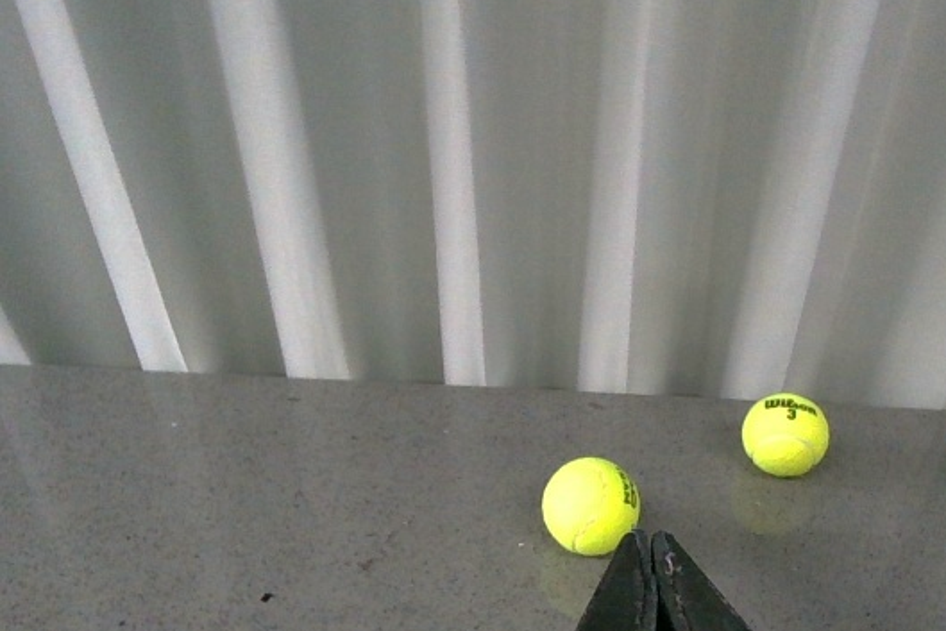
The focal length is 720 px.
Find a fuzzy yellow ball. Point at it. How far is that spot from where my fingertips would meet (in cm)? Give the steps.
Where the fingertips would meet: at (634, 561), depth ≈ 10.2 cm
Fuzzy yellow ball: at (784, 426), depth ≈ 56.7 cm
Ahead = object depth - fingertip depth = 56.7 - 10.2 = 46.5 cm
Right of the fingertips ≈ 16.0 cm
Down from the fingertips ≈ -0.9 cm
Distance = sqrt(ahead^2 + right^2 + down^2) = sqrt(46.5^2 + 16.0^2 + (-0.9)^2) = 49.2 cm
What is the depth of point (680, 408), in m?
0.69
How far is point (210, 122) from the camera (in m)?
0.58
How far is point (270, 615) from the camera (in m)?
0.43
